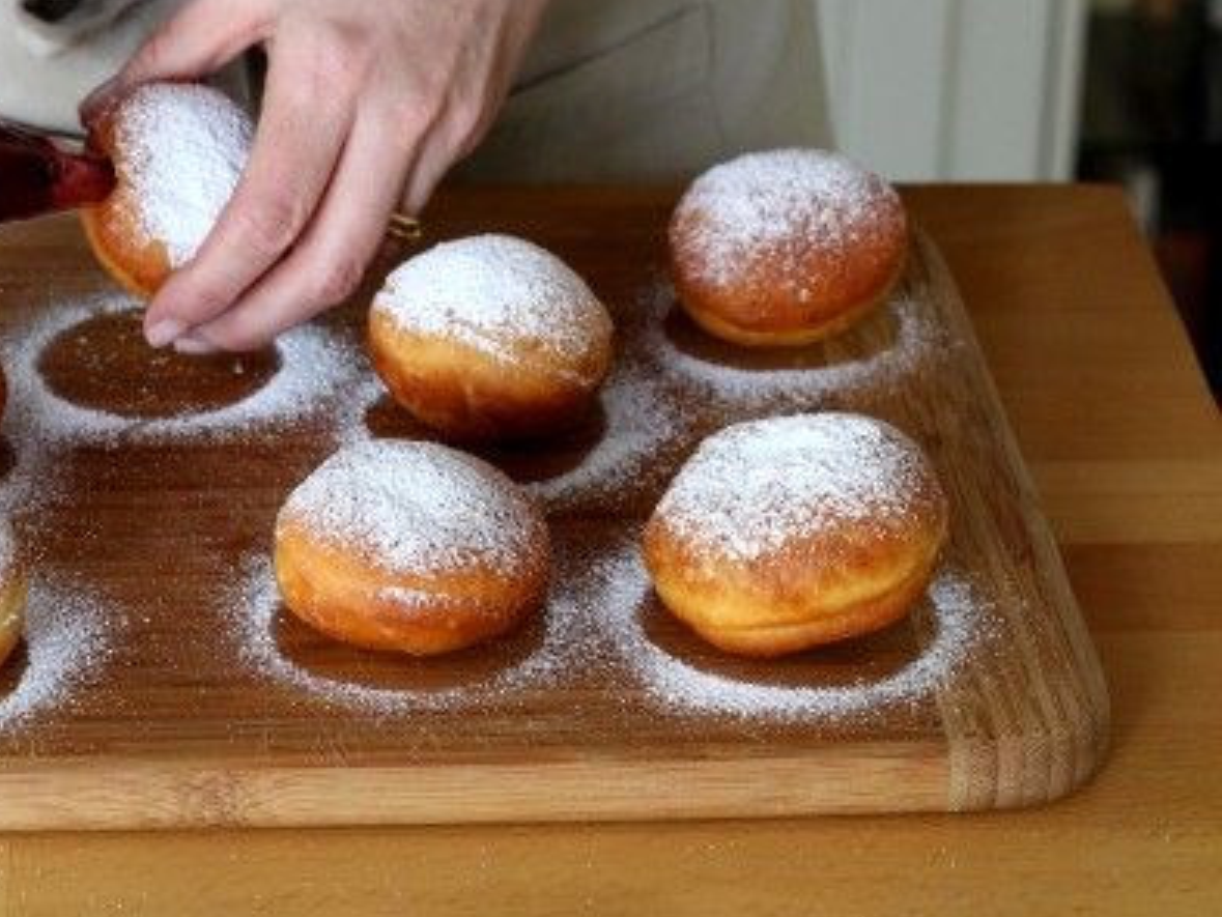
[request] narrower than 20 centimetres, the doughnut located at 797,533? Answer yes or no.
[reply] yes
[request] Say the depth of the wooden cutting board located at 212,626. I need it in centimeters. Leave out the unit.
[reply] 108.7
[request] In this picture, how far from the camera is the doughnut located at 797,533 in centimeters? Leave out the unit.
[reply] 105.8
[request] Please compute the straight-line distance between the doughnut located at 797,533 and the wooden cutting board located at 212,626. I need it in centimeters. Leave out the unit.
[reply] 14.9
